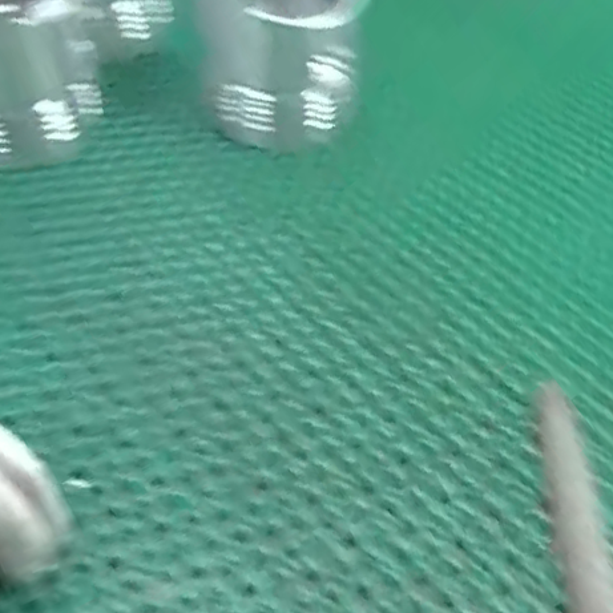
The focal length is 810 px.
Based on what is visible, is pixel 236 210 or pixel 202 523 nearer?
pixel 202 523

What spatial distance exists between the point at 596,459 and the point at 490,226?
143 mm

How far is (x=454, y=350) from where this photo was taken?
15.08 inches

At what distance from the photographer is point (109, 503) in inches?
13.13

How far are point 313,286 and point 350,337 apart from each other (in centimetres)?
3.7

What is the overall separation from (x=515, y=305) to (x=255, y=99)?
0.607 feet

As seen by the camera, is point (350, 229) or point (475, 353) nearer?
point (475, 353)

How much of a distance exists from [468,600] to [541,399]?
0.10 m

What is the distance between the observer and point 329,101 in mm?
464

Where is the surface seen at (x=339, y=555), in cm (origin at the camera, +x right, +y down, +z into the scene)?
(1.3, 9.8, 32.3)

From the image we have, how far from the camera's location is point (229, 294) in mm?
401

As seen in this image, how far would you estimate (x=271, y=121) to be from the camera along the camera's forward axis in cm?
46.7

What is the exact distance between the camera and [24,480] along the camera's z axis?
0.28 metres

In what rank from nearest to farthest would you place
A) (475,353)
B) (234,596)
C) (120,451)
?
(234,596), (120,451), (475,353)

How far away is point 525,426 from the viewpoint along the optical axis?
0.36 metres

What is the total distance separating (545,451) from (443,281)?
0.10 m

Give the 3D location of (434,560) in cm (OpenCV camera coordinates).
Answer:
(5.0, 9.9, 31.9)

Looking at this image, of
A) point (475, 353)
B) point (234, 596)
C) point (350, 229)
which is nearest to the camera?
point (234, 596)

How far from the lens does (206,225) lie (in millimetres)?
434

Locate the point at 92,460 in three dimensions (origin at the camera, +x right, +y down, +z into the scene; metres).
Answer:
(-0.088, 0.064, 0.346)

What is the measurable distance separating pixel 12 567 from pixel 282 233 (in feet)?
0.69

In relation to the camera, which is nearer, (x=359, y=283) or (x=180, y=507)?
(x=180, y=507)

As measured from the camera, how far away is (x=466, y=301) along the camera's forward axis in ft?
1.32
